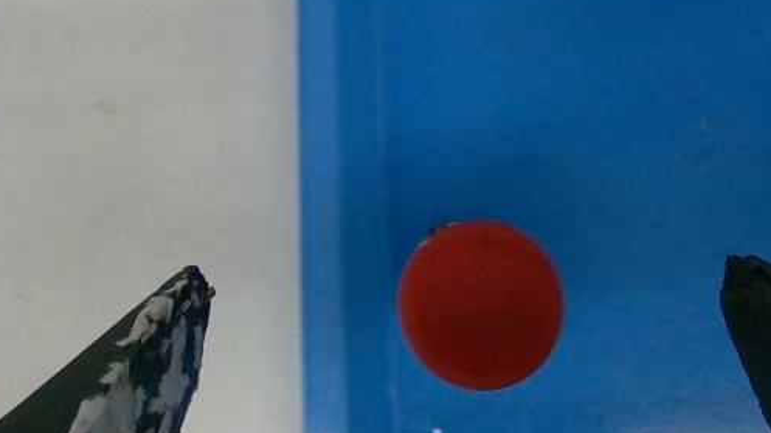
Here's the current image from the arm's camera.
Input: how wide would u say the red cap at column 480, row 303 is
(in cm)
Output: ~3.8 centimetres
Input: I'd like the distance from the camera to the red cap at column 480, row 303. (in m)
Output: ~0.143 metres
